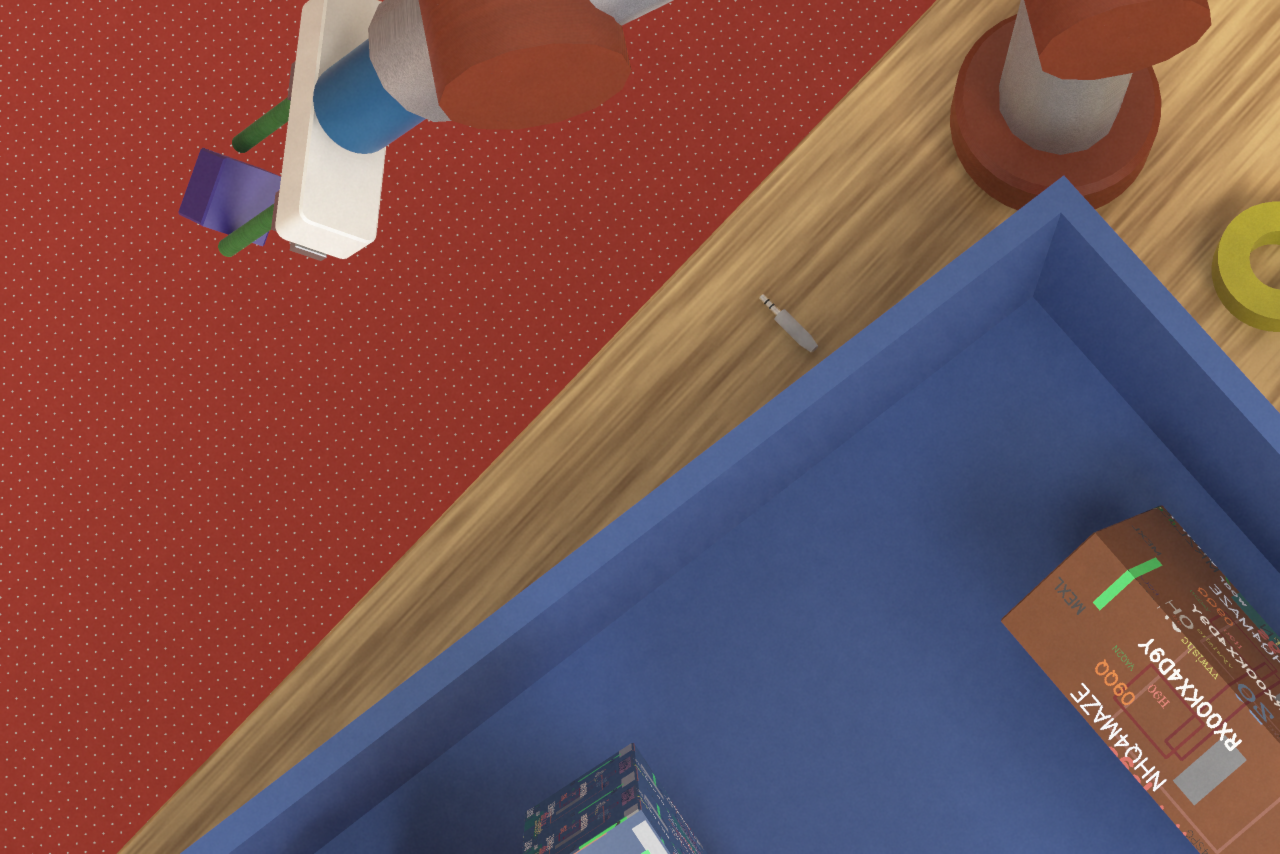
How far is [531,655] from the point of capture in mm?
1439

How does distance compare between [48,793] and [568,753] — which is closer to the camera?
[568,753]

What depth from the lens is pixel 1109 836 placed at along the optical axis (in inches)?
57.73

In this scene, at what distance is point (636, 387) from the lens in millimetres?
1541

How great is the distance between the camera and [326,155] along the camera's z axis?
135.6 cm

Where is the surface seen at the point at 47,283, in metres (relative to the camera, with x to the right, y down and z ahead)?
(-0.500, -0.121, 2.547)

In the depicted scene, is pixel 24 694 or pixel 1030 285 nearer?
pixel 1030 285

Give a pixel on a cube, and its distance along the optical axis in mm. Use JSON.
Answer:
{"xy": [227, 193], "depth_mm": 1441}

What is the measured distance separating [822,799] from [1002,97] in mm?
367

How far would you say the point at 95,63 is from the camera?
2.61 m

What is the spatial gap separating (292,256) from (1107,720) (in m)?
1.29

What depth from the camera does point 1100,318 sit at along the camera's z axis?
148.7cm

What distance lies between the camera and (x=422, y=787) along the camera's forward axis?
4.844ft

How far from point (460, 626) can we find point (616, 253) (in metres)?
1.08

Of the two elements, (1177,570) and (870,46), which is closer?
(1177,570)

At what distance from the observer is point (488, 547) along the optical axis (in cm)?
151.6

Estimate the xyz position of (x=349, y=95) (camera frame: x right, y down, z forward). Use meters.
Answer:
(-0.128, -0.146, 1.333)

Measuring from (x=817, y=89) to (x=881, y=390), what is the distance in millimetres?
1140
